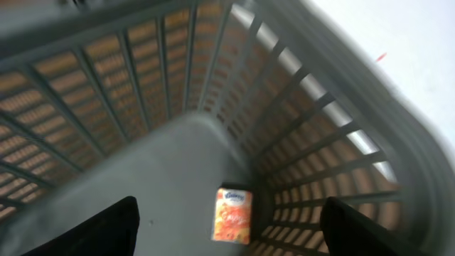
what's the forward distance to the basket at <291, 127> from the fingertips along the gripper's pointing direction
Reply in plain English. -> Counting only the direction the gripper points, the basket at <291, 127> is ahead of the jaw tips by 0.183 m.
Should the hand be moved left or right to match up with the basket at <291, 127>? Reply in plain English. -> For alignment with the basket at <291, 127>, the direction of travel is right.
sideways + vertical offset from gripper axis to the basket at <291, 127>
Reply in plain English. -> To center the basket at <291, 127> on the tool axis, the gripper moves 0.077 m to the right and 0.051 m down.
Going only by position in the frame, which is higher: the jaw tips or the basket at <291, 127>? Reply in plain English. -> In the frame, the basket at <291, 127> appears higher than the jaw tips.
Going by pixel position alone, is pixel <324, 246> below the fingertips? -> Yes.
